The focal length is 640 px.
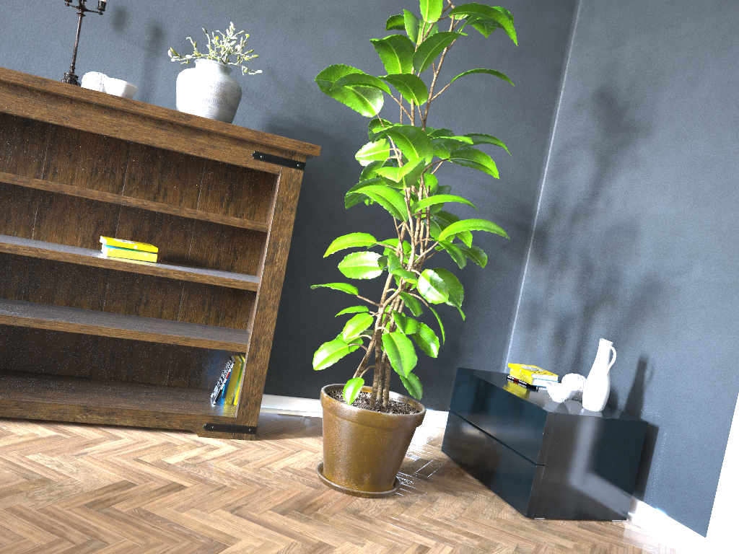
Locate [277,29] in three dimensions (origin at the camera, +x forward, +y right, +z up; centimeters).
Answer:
(277, -40, 112)

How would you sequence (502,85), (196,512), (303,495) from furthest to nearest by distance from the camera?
(502,85) → (303,495) → (196,512)

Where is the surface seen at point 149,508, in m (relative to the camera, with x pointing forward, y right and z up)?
(1.78, -0.61, -0.61)

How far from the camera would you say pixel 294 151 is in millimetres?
2399

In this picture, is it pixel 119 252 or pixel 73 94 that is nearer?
pixel 73 94

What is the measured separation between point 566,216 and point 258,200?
148cm

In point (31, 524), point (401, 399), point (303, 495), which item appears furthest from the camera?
point (401, 399)

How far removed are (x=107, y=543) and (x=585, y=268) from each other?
2239 millimetres

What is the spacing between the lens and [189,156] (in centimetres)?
266

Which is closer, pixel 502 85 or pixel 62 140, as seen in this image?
pixel 62 140

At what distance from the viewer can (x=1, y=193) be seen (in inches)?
95.9

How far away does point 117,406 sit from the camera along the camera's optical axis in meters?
2.33

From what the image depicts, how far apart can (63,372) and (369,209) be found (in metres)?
1.49

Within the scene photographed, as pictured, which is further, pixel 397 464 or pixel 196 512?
pixel 397 464

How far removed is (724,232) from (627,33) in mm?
1151

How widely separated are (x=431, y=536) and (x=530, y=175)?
2.00 metres

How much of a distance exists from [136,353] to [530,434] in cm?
162

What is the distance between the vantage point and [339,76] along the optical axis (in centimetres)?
232

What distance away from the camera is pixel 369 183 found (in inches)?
89.6

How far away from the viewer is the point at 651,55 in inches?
108

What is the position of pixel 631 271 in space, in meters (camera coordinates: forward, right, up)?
(2.66, 1.09, 0.07)

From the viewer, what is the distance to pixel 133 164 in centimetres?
259

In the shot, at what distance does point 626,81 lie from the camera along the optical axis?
2.86 metres
